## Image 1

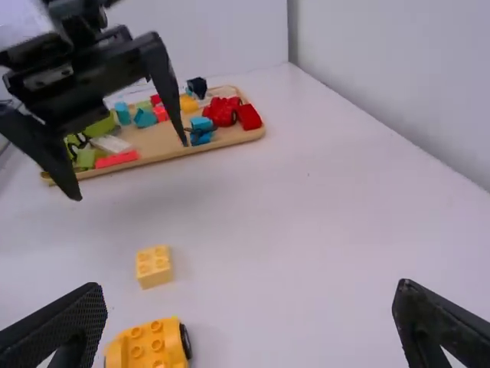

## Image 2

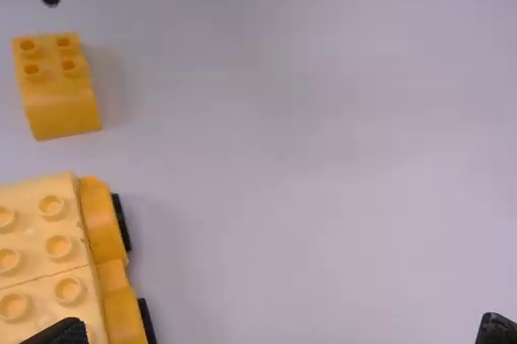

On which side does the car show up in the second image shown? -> left
